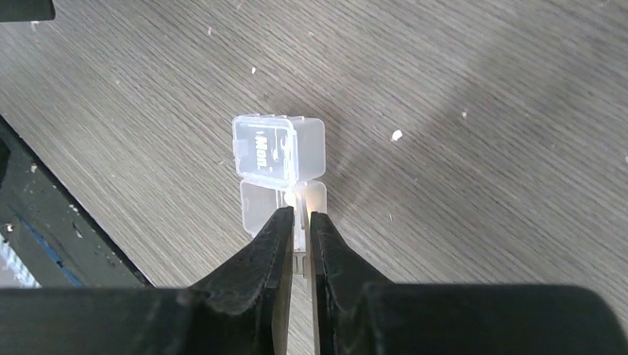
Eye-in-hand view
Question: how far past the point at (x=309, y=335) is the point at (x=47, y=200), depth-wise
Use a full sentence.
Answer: The point at (x=47, y=200) is more remote from the camera than the point at (x=309, y=335) by 10.1 cm.

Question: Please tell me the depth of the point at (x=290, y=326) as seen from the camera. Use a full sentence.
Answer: From where the picture was taken, the point at (x=290, y=326) is about 23.0 cm away.

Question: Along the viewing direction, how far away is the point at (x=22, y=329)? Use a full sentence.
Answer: The point at (x=22, y=329) lies at roughly 3.2 cm from the camera.

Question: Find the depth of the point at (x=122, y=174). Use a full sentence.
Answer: The depth at the point at (x=122, y=174) is 27.5 cm.

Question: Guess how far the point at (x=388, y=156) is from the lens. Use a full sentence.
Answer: The point at (x=388, y=156) appears at a camera distance of 18.2 cm.

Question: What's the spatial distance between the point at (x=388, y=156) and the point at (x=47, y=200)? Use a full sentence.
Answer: Going straight from the point at (x=388, y=156) to the point at (x=47, y=200) covers 29.0 cm.

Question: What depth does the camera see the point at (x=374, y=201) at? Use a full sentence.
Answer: The range from the camera to the point at (x=374, y=201) is 19.0 cm.

